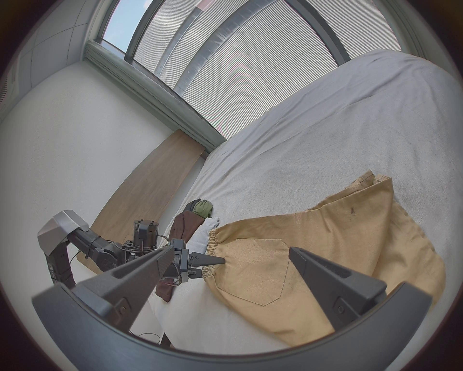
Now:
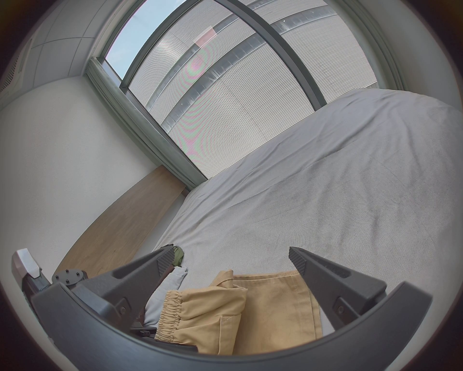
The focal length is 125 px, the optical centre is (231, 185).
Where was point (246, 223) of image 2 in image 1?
[282, 164]
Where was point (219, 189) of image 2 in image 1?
[243, 144]
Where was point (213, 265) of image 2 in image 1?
[249, 209]
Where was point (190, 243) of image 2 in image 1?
[219, 194]
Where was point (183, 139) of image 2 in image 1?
[199, 99]
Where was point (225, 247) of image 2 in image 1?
[261, 190]
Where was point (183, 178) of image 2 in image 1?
[202, 140]
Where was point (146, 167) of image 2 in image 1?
[163, 133]
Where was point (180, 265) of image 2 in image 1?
[210, 216]
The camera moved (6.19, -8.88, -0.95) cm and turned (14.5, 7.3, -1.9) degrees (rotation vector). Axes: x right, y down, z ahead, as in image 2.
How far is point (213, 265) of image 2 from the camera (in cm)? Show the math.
Same point in image 1: (249, 209)
Lens distortion: too large to triangulate
Depth by eye ≈ 35.4 cm
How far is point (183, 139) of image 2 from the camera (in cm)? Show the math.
Same point in image 1: (199, 99)
Lens distortion: too large to triangulate
Depth by eye ≈ 127.5 cm
